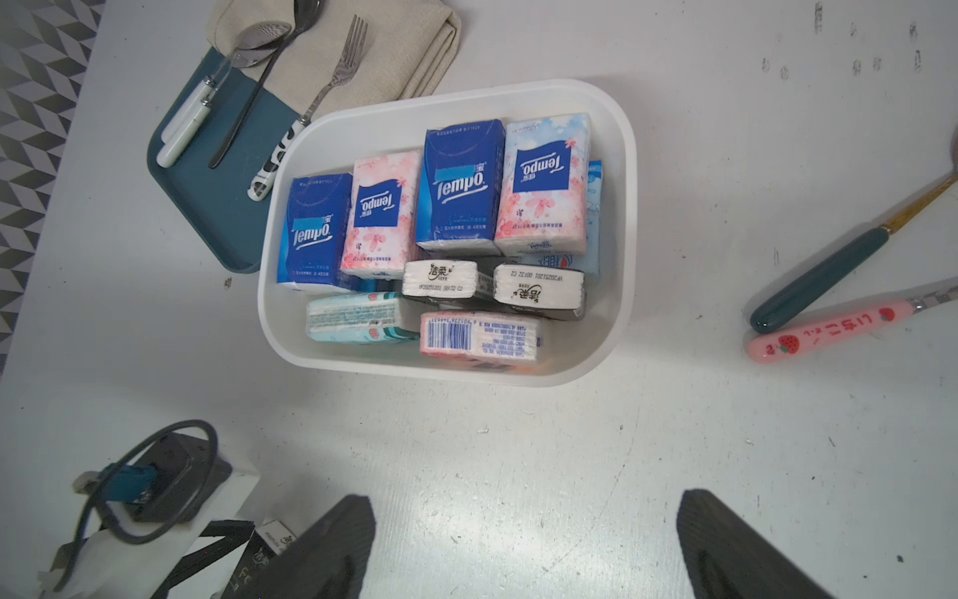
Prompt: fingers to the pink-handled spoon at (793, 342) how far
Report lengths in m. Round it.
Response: 0.20 m

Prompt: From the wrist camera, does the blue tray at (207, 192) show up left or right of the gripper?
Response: Left

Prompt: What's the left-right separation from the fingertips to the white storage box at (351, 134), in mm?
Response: Left 112 mm

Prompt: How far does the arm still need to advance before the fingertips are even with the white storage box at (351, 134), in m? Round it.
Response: 0.21 m

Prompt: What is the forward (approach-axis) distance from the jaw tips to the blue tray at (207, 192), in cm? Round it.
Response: 29 cm

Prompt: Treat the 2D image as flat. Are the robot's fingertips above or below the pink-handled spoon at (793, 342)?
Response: Below

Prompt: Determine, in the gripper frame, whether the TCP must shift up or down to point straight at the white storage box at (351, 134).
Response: Up

